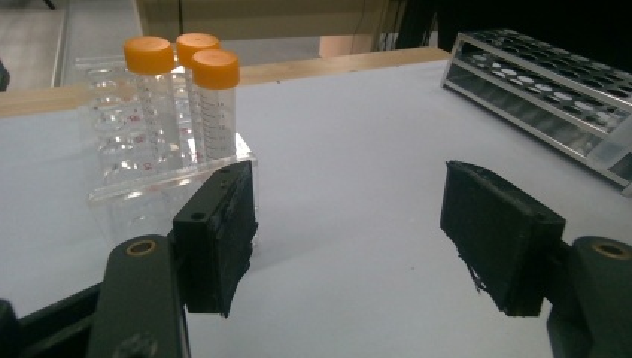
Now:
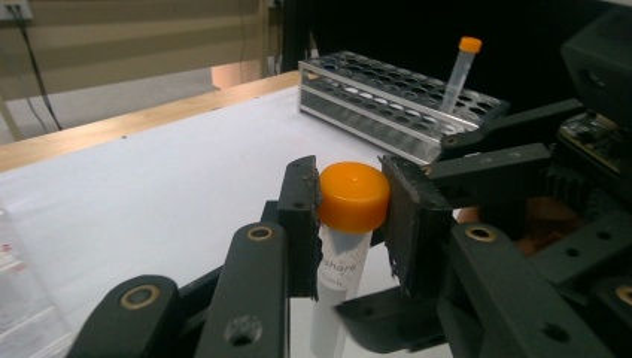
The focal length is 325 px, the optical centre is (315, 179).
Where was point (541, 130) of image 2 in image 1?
moved
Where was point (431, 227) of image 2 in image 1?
on the gripper
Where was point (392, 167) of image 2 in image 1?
on the gripper
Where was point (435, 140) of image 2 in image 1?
[617, 139]
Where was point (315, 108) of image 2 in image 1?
[462, 84]
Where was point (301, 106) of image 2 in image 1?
[446, 81]
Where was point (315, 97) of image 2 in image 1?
[466, 73]
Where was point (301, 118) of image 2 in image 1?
[444, 93]
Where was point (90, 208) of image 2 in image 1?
[257, 137]
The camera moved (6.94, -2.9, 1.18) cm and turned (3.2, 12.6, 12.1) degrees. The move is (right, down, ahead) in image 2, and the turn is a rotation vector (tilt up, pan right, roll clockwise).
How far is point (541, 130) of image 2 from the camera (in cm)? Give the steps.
Same point in image 1: it moved, so can't triangulate
Depth by eye: about 13.4 cm
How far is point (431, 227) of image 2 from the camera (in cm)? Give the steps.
Same point in image 1: it moves with the camera, so can't triangulate
Depth by eye: about 7.6 cm
